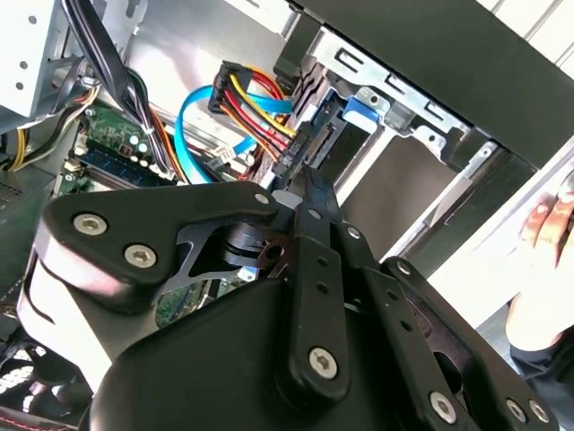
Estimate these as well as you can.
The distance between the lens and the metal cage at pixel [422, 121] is 17.2 centimeters.
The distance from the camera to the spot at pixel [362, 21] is 13.7 centimeters.
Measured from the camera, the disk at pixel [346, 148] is 18.4 centimeters away.
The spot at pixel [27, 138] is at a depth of 30.3 centimeters.
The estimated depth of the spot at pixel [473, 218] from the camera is 17.9 centimeters.
